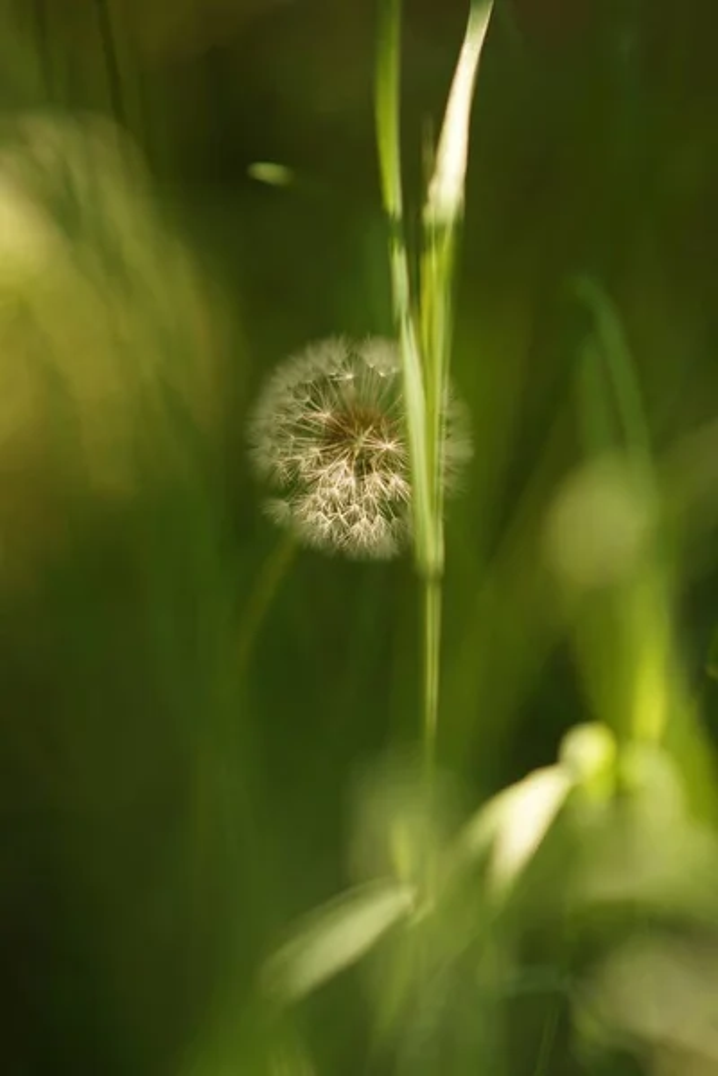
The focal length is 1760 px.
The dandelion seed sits 33 cm from the camera.
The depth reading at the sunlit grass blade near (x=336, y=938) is 34 cm.
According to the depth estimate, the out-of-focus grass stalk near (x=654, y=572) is 34 cm from the camera.
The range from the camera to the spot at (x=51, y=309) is 35 cm.
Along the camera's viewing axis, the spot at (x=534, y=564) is 34 cm out.
